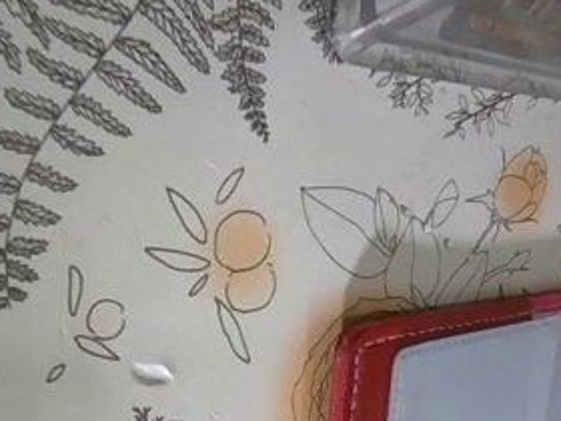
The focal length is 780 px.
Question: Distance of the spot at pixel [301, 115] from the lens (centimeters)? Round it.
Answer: 13

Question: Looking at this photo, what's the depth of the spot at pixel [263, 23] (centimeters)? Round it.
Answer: 13

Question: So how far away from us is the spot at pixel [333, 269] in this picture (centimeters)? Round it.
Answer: 14

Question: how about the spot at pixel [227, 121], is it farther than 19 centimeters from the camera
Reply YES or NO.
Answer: NO

